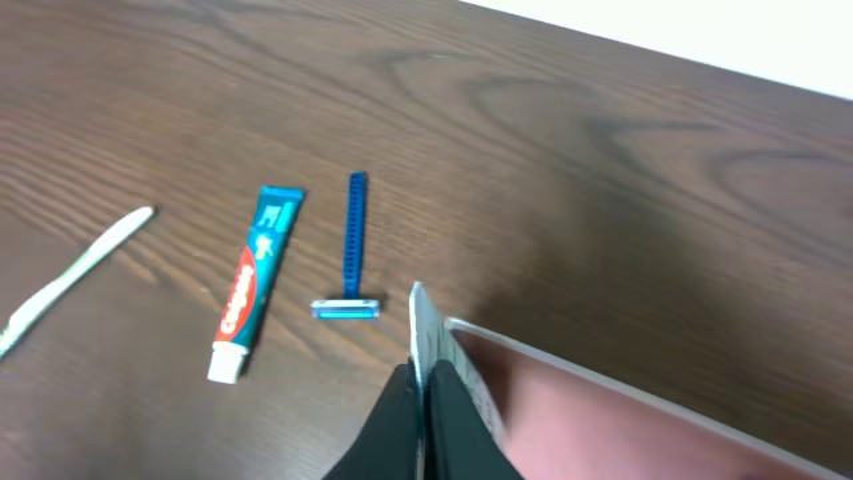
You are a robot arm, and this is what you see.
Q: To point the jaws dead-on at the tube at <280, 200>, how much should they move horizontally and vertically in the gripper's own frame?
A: 11.0 cm to the left, 4.0 cm down.
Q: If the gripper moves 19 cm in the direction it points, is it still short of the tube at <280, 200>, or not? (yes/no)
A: Yes.
